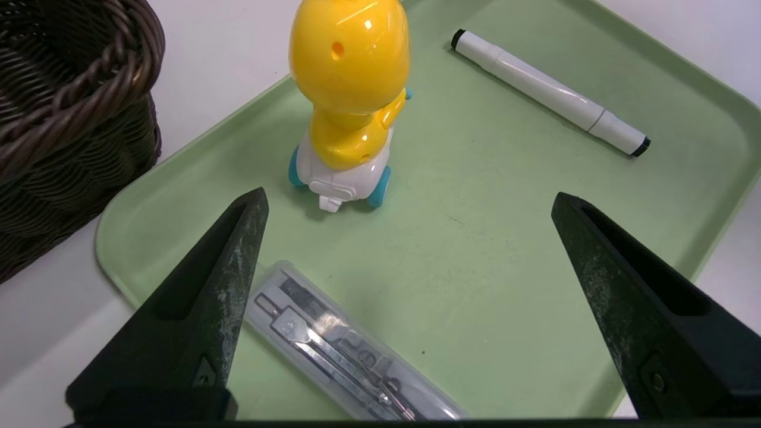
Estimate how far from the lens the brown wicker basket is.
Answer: 0.14 m
